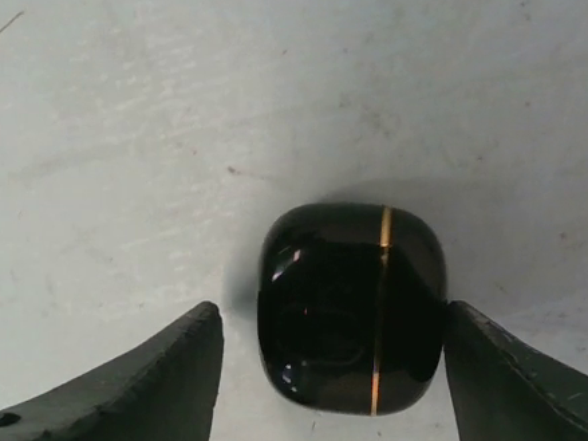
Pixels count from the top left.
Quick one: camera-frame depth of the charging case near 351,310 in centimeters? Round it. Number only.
13

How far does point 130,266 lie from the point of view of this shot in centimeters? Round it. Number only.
16

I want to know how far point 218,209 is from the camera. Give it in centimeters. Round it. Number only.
15

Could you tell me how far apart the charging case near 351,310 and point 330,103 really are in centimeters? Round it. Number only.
5

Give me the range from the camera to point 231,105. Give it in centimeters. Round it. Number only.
14

